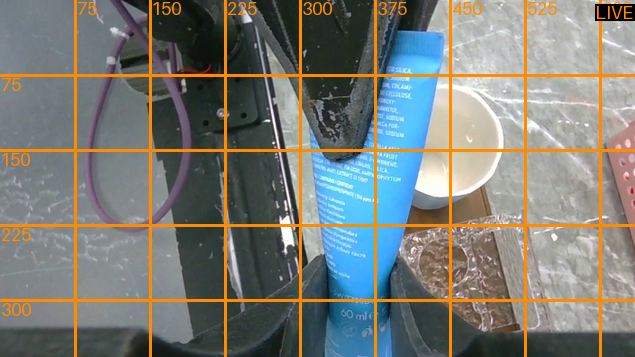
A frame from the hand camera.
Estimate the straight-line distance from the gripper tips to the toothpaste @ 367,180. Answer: About 4.4 centimetres straight-line.
